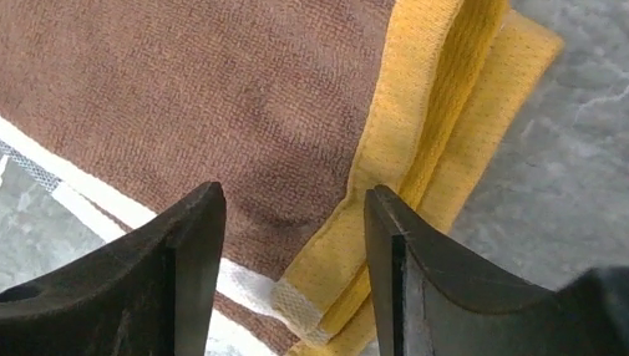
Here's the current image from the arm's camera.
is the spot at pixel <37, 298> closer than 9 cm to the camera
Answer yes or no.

yes

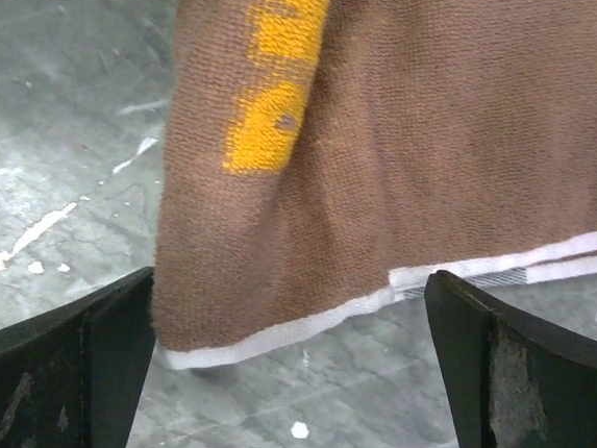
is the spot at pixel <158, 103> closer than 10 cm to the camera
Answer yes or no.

no

